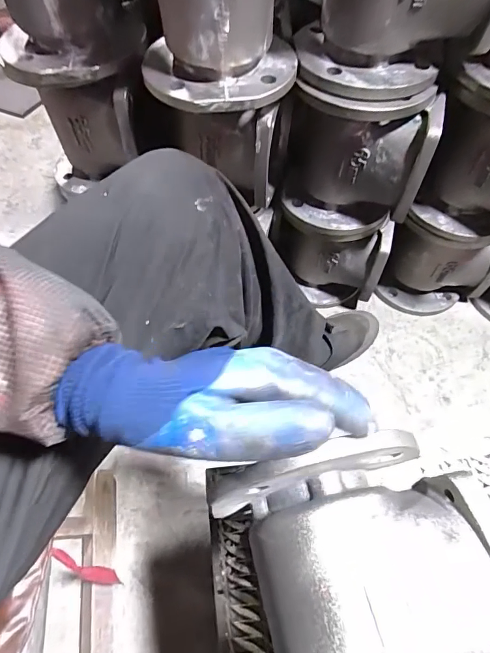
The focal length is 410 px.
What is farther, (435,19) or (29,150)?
(29,150)

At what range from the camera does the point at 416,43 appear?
0.436m

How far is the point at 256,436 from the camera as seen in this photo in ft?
0.678

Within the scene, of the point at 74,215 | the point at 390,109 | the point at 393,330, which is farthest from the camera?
the point at 393,330

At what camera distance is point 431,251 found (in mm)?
678

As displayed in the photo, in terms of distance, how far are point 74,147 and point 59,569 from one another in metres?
0.603

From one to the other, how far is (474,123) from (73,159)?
0.562m

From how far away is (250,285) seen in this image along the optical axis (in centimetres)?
41.7

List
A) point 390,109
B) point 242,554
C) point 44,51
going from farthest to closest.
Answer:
point 44,51 > point 390,109 > point 242,554

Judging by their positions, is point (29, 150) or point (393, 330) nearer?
point (393, 330)

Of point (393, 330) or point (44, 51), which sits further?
point (393, 330)

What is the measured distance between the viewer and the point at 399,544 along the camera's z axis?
0.895ft

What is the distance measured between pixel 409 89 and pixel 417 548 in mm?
448

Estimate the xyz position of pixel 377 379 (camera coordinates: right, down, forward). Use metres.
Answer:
(0.229, 0.092, 0.707)

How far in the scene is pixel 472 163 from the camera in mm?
534

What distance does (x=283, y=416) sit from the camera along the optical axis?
0.690 ft

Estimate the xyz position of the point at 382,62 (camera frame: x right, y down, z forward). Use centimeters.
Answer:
(15.2, -29.3, 45.3)

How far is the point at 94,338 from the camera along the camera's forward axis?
9.78 inches

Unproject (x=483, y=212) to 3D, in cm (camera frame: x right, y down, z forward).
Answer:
(35.5, -17.0, 61.1)

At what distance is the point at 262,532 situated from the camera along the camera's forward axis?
294 millimetres

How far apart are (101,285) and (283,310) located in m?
0.215

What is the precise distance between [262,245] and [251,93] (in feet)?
0.560

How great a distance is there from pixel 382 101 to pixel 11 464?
48.8cm
